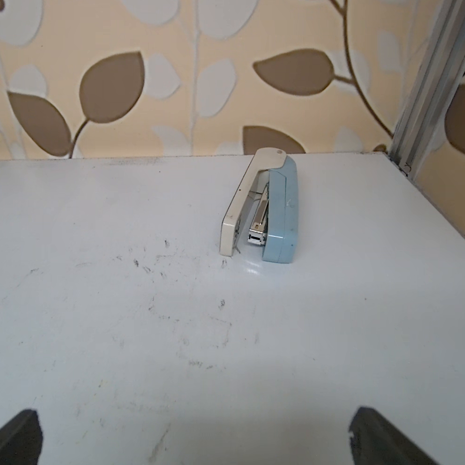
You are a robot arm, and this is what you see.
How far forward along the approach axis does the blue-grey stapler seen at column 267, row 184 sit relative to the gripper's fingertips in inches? 10.2 inches
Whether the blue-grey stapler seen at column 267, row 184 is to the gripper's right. yes
